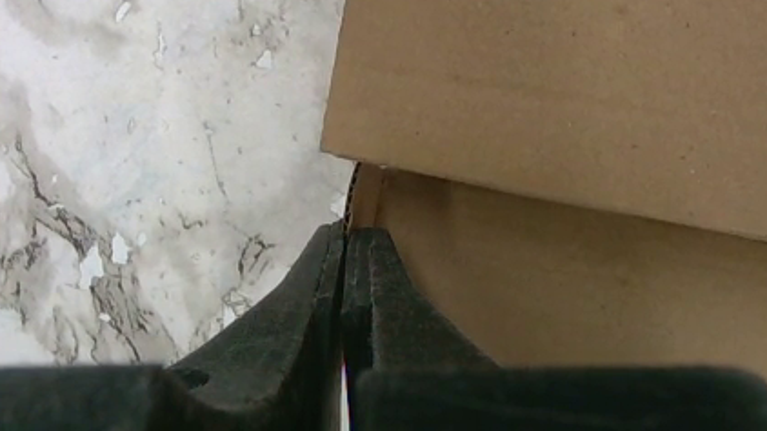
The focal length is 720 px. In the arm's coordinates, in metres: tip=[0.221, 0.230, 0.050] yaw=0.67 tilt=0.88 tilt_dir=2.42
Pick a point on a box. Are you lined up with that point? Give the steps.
Box: pixel (644, 106)
Where the gripper would land if lowered straight down: (385, 218)
Offset right in the image ≈ 0.055 m
Offset up in the image ≈ 0.026 m
Image right, in the arm's axes = (cos(yaw), sin(yaw)) = (cos(0.67), sin(0.67)) = (0.784, 0.621)
Image up, in the arm's axes = (-sin(yaw), cos(yaw)) = (-0.621, 0.784)
Move = offset right × image right + offset up × image up = 0.055 × (0.784, 0.621) + 0.026 × (-0.621, 0.784) = (0.027, 0.055) m
New position = tip + move = (0.221, 0.230) + (0.027, 0.055) = (0.248, 0.285) m
Distance to move = √(0.027² + 0.055²) = 0.061 m
Lined up (within 0.02 m)? 0.061 ≥ 0.02, so no
